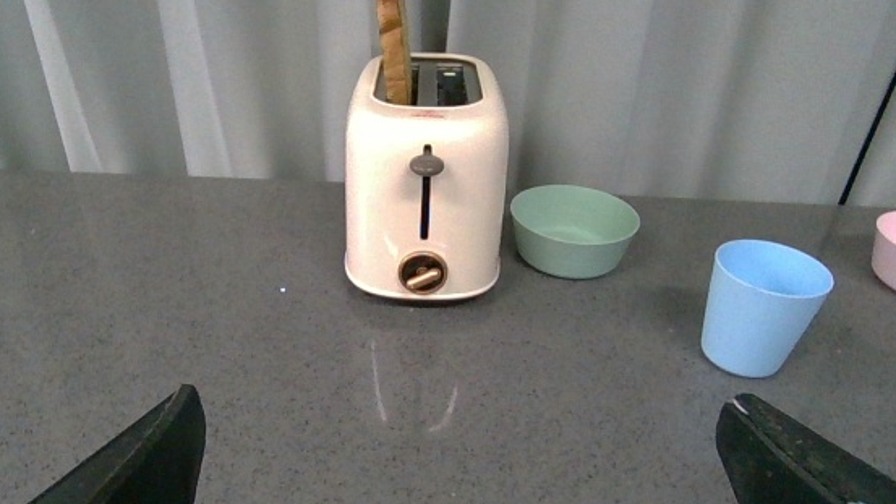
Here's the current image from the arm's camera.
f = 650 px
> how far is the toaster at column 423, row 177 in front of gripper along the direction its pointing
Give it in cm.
Approximately 37.0 centimeters
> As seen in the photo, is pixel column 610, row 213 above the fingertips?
Yes
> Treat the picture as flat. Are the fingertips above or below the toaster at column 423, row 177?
Below
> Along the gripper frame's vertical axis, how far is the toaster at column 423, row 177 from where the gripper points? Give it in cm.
Down 10.5 centimeters
